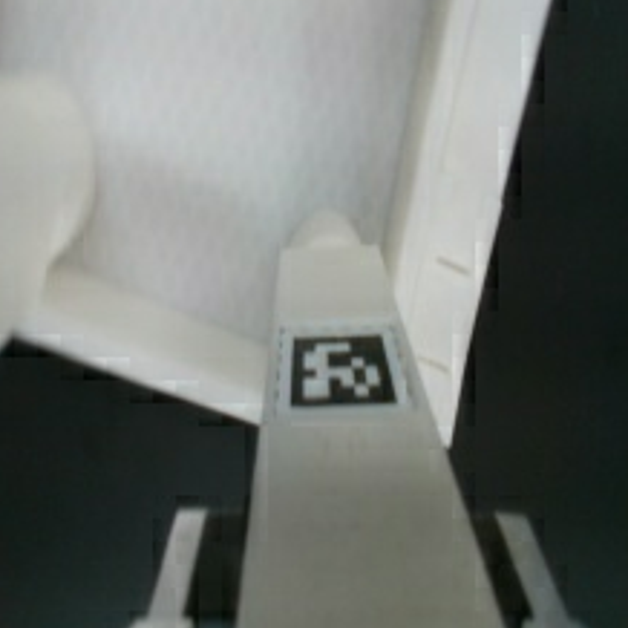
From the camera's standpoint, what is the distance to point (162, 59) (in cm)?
15.6

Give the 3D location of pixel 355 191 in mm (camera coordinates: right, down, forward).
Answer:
(15, -25, 166)

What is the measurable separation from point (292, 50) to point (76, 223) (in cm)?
7.9

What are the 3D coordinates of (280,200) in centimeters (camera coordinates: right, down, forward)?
(-1.2, -2.3, 16.6)

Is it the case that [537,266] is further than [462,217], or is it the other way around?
[537,266]

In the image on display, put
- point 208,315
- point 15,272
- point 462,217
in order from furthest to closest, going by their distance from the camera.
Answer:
point 208,315 > point 462,217 > point 15,272

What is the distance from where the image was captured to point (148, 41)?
155mm

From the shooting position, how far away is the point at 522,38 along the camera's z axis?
134mm

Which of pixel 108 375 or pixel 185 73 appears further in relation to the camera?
pixel 108 375

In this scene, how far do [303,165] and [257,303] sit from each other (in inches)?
1.35

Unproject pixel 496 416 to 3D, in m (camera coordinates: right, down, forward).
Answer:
(0.075, 0.023, 0.186)

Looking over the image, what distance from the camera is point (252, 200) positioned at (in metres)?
0.165

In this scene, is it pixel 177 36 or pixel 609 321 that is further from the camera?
pixel 609 321

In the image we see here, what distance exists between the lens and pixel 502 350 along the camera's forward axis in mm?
181

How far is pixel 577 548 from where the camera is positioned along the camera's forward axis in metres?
0.199

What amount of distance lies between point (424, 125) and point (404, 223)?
0.018 meters

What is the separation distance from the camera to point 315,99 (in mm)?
160

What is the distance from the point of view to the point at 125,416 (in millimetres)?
182

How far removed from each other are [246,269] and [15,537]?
117 millimetres

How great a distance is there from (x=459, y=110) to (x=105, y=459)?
0.152 m

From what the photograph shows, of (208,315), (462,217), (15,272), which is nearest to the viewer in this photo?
(15,272)

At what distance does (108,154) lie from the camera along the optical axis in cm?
16.1

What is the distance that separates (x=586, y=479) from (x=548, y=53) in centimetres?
10.2
